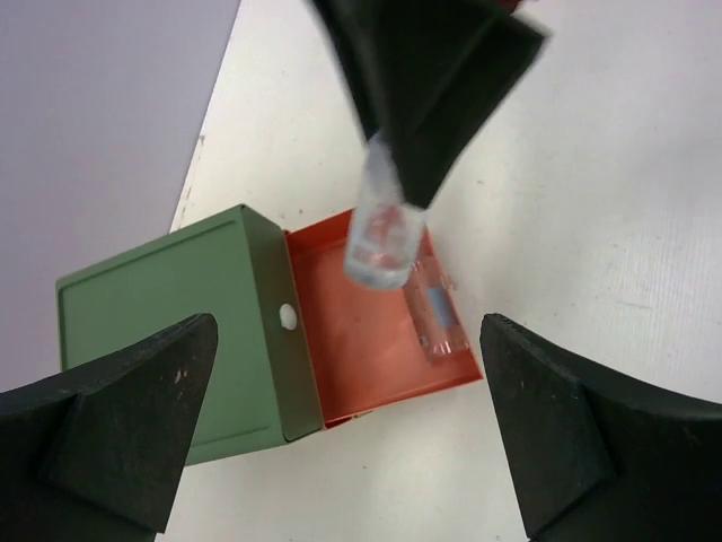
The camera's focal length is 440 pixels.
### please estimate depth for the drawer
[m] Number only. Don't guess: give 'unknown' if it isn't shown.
0.449

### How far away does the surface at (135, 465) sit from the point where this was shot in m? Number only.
0.098

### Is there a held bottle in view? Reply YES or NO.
YES.

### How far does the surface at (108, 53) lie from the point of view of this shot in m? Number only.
0.527

